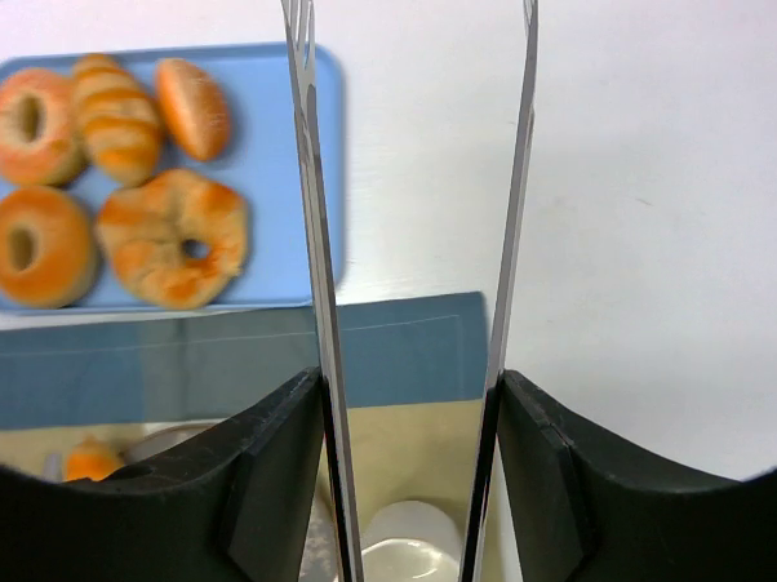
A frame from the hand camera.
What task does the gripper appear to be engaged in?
The gripper appears to be positioned to pick up or arrange items on the table.
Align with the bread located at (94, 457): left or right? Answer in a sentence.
Relative to my fingers, the bread located at (94, 457) is on my left.
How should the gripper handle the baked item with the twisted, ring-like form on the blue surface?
Grip it gently by its outer edge.
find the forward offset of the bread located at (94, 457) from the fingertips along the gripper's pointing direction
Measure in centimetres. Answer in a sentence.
The forward distance from the fingertips along the tool axis to the bread located at (94, 457) is 7.1 cm.
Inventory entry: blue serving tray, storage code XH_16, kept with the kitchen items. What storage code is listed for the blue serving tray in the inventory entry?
XH_16
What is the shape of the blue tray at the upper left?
The blue tray appears rectangular with rounded corners.
